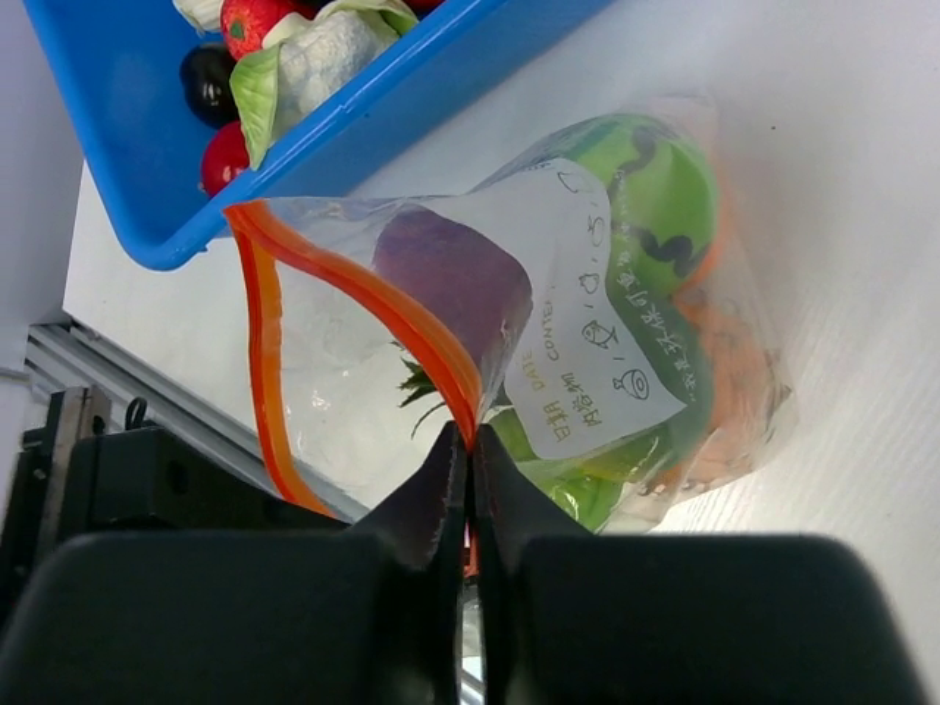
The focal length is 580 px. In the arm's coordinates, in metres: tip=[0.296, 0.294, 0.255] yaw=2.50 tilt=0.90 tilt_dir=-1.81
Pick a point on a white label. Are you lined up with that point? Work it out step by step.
White label: at (582, 385)
Where the gripper would land if it went straight down: (535, 407)
Gap right in the image ≈ 0.012 m
Gap up in the image ≈ 0.006 m
Image right, in the arm's axes = (cos(yaw), sin(yaw)) = (cos(2.50), sin(2.50)) = (-0.801, 0.598)
Image up, in the arm's axes = (-sin(yaw), cos(yaw)) = (-0.598, -0.801)
Move = gap right * image right + gap up * image up = 0.012 * (-0.801, 0.598) + 0.006 * (-0.598, -0.801) = (-0.013, 0.002) m
New position = tip + move = (0.296, 0.294) + (-0.013, 0.002) = (0.283, 0.296) m
Length of the move = sqrt((-0.013)^2 + 0.002^2) = 0.013 m
Lined up (within 0.02 m)? 0.013 < 0.02, so yes
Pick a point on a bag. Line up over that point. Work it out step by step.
Bag: at (569, 304)
Where the gripper would land if it went straight down: (535, 407)
Gap right in the image ≈ 0.005 m
Gap up in the image ≈ 0.034 m
Image right, in the arm's axes = (cos(yaw), sin(yaw)) = (cos(2.50), sin(2.50)) = (-0.801, 0.598)
Image up, in the arm's axes = (-sin(yaw), cos(yaw)) = (-0.598, -0.801)
Move = gap right * image right + gap up * image up = 0.005 * (-0.801, 0.598) + 0.034 * (-0.598, -0.801) = (-0.024, -0.024) m
New position = tip + move = (0.296, 0.294) + (-0.024, -0.024) = (0.272, 0.270) m
Length of the move = sqrt((-0.024)^2 + (-0.024)^2) = 0.034 m
Lined up to begin with (within 0.02 m)? 0.034 >= 0.02, so no
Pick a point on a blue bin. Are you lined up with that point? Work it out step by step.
Blue bin: at (115, 52)
Where the gripper would land if it went straight down: (535, 407)
Gap right in the image ≈ -0.354 m
Gap up in the image ≈ 0.225 m
Image right, in the arm's axes = (cos(yaw), sin(yaw)) = (cos(2.50), sin(2.50)) = (-0.801, 0.598)
Image up, in the arm's axes = (-sin(yaw), cos(yaw)) = (-0.598, -0.801)
Move = gap right * image right + gap up * image up = -0.354 * (-0.801, 0.598) + 0.225 * (-0.598, -0.801) = (0.149, -0.392) m
New position = tip + move = (0.296, 0.294) + (0.149, -0.392) = (0.445, -0.098) m
Length of the move = sqrt(0.149^2 + (-0.392)^2) = 0.419 m
Lined up (within 0.02 m)? 0.419 >= 0.02, so no
